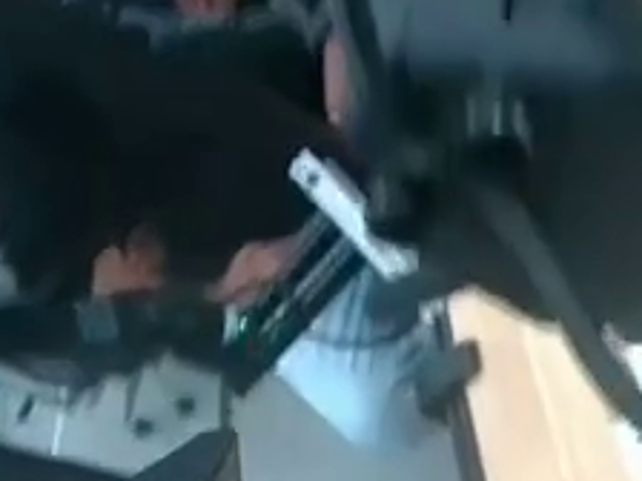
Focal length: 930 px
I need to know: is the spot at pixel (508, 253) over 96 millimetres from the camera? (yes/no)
yes
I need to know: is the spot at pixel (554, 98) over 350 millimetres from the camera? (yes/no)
no
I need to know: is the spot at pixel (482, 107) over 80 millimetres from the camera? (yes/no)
yes
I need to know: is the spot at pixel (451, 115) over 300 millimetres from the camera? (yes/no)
no
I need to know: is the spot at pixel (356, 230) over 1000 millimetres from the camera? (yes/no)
no
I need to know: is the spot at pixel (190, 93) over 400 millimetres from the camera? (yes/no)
yes
